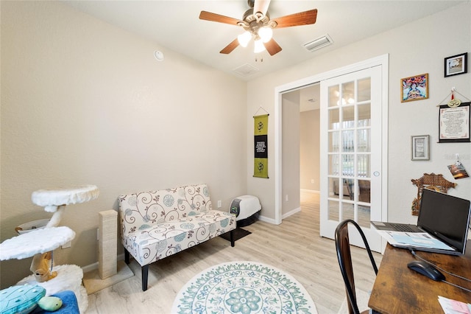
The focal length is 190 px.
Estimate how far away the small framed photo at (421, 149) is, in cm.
208.4
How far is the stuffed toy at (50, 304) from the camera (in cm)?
100.9
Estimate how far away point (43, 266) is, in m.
1.447
